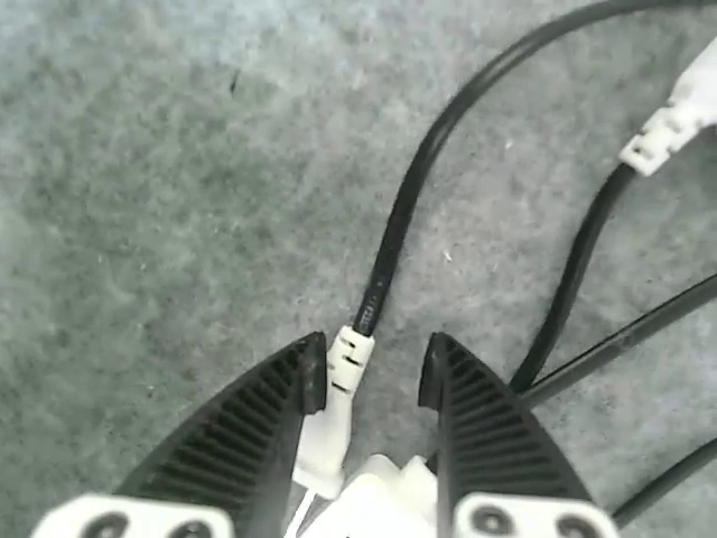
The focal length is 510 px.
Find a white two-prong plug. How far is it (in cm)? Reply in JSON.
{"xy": [334, 421], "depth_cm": 13.3}
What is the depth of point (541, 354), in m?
0.137
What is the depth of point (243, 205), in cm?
13.5
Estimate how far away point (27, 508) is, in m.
0.151
